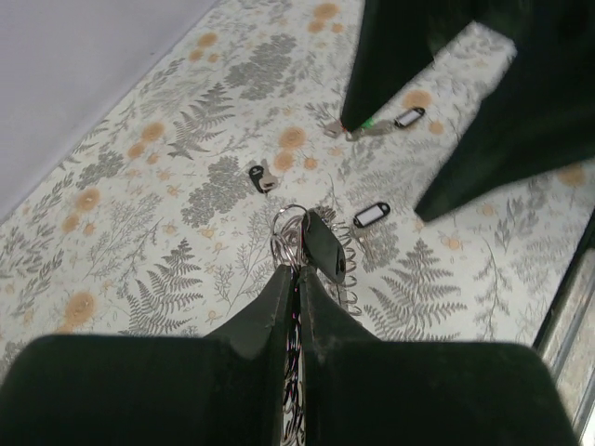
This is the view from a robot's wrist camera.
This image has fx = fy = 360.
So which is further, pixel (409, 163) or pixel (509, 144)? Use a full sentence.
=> Comparing how far pixel (409, 163) and pixel (509, 144) are from the camera, the farther is pixel (409, 163).
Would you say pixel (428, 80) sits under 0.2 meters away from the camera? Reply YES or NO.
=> NO.
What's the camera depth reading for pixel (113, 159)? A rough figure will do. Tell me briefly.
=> From the lens, pixel (113, 159) is about 0.57 meters away.
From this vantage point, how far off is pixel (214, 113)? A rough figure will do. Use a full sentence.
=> Seen from the camera, pixel (214, 113) lies at a depth of 0.57 meters.
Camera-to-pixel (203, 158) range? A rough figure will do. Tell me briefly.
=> By my estimate, pixel (203, 158) is 0.54 meters from the camera.
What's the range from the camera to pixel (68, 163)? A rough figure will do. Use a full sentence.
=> Relative to the camera, pixel (68, 163) sits at a depth of 0.59 meters.
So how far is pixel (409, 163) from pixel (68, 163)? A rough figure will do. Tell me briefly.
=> From pixel (409, 163) to pixel (68, 163) it is 0.54 meters.
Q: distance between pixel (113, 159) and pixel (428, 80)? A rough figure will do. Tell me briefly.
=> As the crow flies, pixel (113, 159) to pixel (428, 80) is 0.50 meters.
